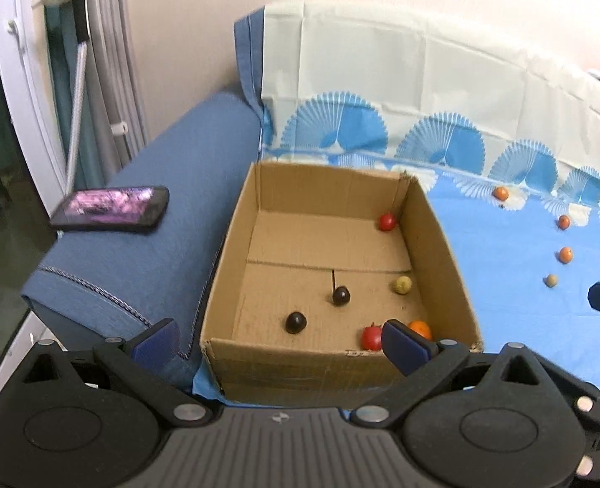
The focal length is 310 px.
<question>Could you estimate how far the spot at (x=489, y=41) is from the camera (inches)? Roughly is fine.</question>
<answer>Maybe 23 inches.</answer>
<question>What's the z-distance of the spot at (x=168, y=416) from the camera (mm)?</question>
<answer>Roughly 56 millimetres.</answer>
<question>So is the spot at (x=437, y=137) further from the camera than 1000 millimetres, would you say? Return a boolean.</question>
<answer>False</answer>
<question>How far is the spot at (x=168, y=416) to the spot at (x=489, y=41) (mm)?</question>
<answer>Just about 946 millimetres.</answer>
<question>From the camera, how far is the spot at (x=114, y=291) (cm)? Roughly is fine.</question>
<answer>The camera is 27 centimetres from the spot at (x=114, y=291).</answer>
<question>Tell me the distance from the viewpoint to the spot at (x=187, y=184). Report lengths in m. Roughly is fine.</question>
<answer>Maybe 0.42 metres.</answer>
